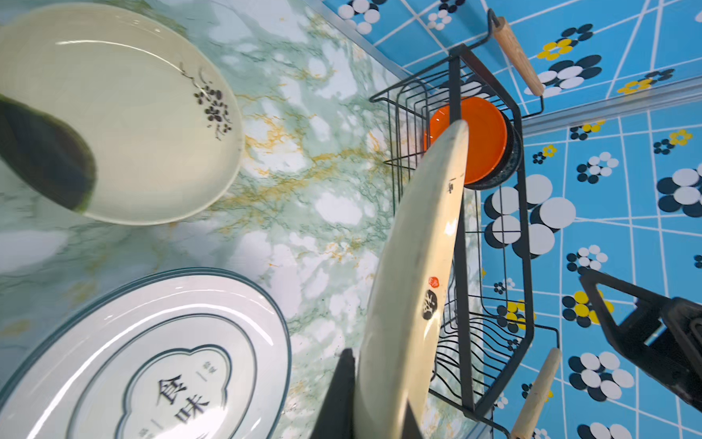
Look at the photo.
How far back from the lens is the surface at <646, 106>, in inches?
Roughly 22.4 in from the viewpoint.
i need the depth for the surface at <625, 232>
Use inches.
That's 23.6 in.
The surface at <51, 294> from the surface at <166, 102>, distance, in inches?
Just about 6.1 in.
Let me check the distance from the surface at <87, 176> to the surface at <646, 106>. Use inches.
The distance is about 37.7 in.
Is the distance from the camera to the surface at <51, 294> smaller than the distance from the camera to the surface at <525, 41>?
Yes
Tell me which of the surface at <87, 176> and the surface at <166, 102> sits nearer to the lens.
I'd say the surface at <87, 176>.
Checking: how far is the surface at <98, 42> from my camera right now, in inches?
It's about 8.1 in away.
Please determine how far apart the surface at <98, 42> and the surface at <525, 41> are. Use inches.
About 23.2 in.
